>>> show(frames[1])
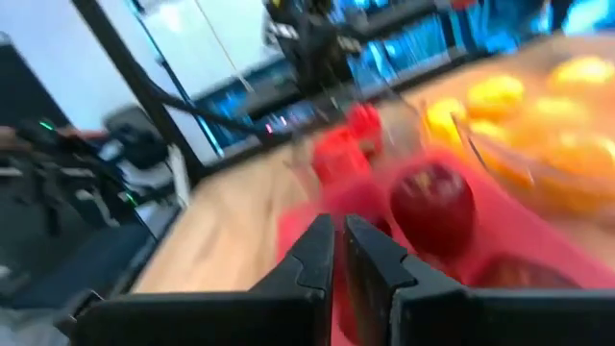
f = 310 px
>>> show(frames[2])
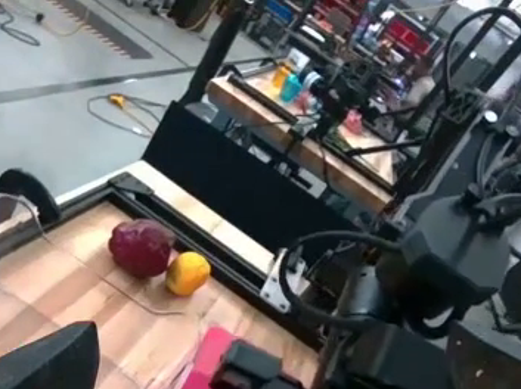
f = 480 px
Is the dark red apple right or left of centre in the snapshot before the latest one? Right
